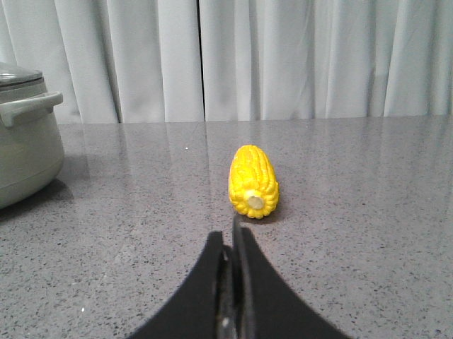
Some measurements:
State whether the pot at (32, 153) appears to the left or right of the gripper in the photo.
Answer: left
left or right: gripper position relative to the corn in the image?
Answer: left
